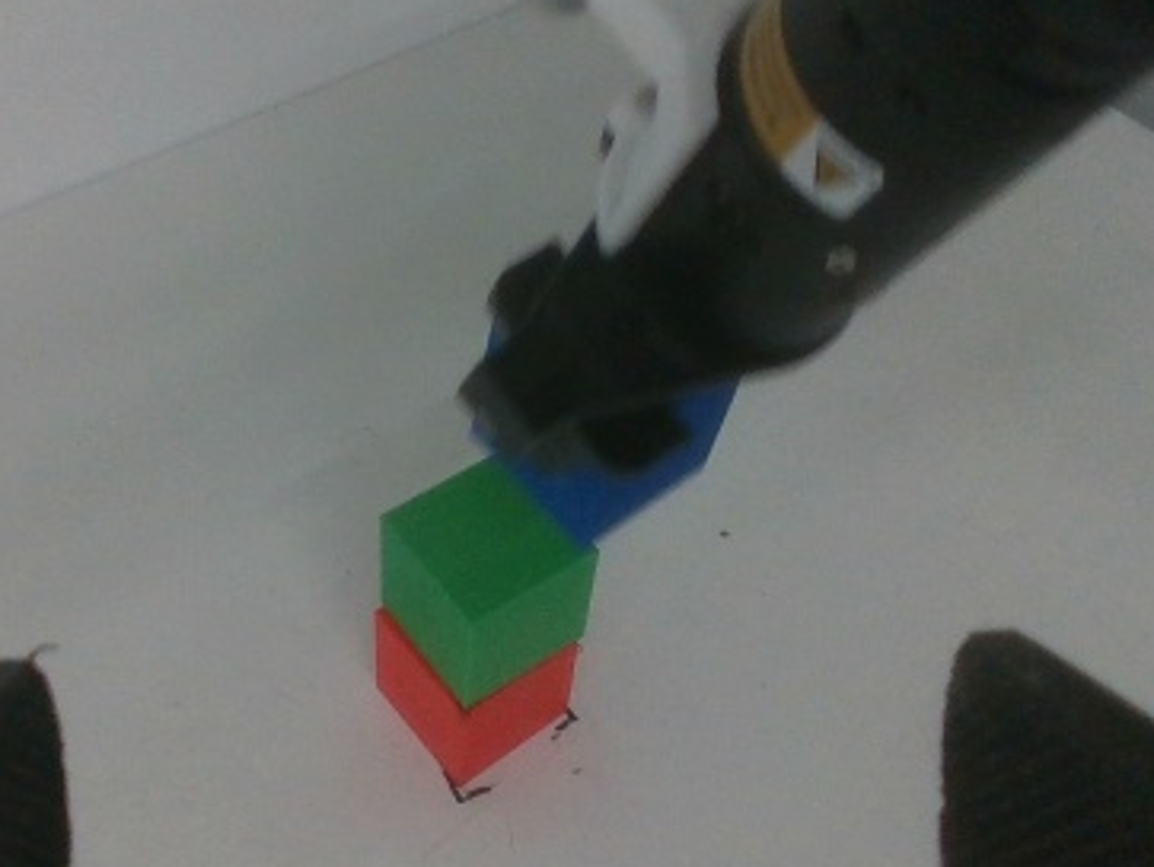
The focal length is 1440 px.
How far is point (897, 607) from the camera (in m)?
0.548
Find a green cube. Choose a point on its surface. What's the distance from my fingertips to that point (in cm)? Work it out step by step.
Where the fingertips would meet: at (516, 736), depth ≈ 11.9 cm
Green cube: at (489, 572), depth ≈ 44.1 cm
Forward = object depth - fingertip depth = 44.1 - 11.9 = 32.2 cm
Right of the fingertips ≈ 0.2 cm
Down from the fingertips ≈ 2.7 cm
Straight-line distance = √(forward² + right² + down²) = √(32.2² + 0.2² + 2.7²) = 32.3 cm
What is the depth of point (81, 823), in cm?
49.7
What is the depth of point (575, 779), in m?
0.504
